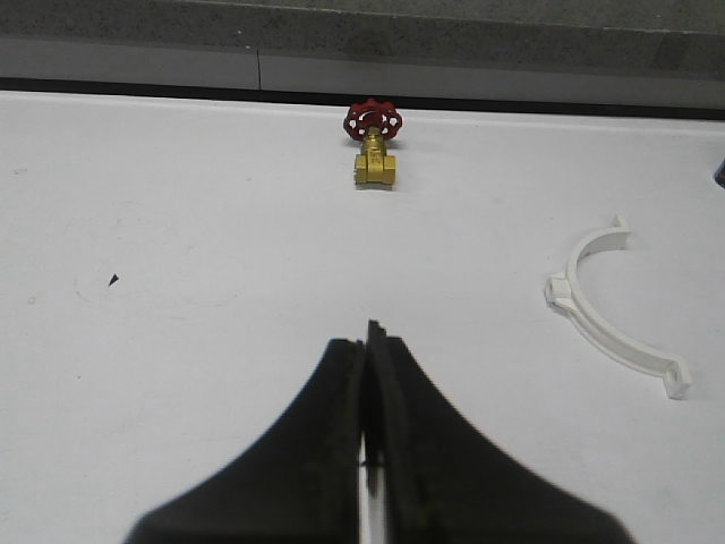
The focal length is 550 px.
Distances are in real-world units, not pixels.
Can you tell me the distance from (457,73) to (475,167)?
102 mm

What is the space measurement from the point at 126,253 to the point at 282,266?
0.371 feet

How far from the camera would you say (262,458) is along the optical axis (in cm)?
7.4

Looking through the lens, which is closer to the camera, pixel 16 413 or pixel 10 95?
pixel 16 413

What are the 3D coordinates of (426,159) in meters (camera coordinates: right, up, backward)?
(0.058, 0.080, -0.509)

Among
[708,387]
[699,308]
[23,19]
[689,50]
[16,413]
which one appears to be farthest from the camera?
[689,50]

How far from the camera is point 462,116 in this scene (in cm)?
56.0

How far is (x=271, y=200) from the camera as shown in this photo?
457 millimetres

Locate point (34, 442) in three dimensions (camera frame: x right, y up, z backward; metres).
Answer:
(-0.182, -0.108, -0.309)

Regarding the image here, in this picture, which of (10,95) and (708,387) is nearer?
(708,387)

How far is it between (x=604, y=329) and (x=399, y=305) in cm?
13.7

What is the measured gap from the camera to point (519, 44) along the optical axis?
51.0 centimetres

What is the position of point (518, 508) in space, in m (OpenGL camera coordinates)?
(0.017, -0.029, -0.062)

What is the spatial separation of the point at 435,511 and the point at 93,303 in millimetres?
366

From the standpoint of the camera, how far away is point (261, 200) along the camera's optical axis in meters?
0.456

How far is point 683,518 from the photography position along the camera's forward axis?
1.010 feet

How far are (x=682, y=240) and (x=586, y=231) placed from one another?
3.10 inches

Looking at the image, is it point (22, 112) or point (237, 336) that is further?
point (22, 112)

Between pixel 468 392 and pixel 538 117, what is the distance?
330mm

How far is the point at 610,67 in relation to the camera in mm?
534

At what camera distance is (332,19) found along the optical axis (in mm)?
485

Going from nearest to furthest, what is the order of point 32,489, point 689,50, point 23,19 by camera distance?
point 32,489
point 23,19
point 689,50

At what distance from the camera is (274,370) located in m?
0.352
